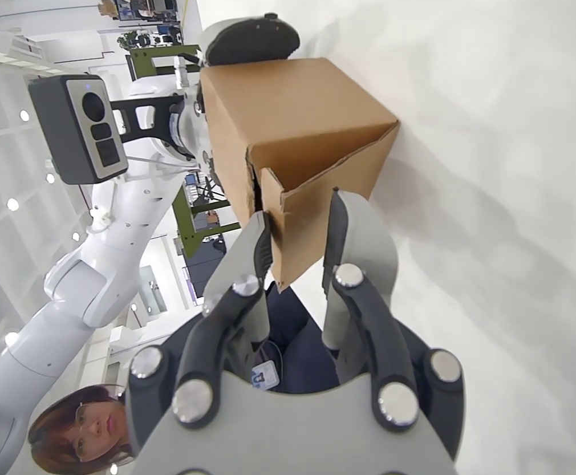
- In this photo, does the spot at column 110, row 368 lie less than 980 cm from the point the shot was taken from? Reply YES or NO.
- YES
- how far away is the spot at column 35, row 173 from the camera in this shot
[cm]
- 530.3 cm
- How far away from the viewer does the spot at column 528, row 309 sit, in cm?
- 9.4 cm
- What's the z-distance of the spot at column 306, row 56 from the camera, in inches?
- 7.3 in
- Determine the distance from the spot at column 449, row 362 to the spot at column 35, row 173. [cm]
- 737.7 cm
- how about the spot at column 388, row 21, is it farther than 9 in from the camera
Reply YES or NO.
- NO
